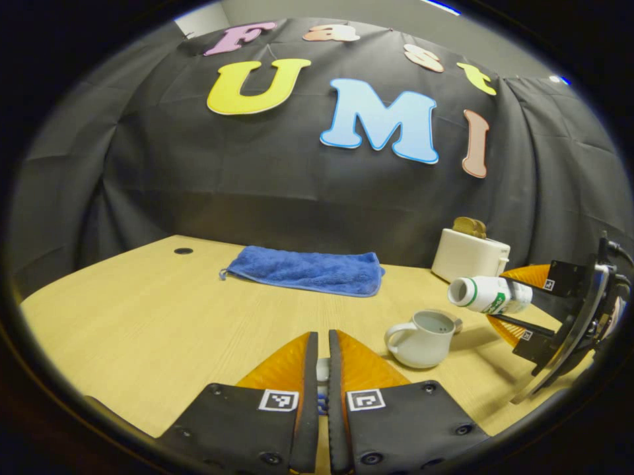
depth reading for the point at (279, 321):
30.8 cm.
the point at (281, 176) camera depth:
62.0 cm.
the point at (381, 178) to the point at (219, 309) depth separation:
30.7 cm.
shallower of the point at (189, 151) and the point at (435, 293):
The point at (435, 293).
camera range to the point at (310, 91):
56.0 cm.
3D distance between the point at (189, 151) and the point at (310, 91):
48.0 cm.
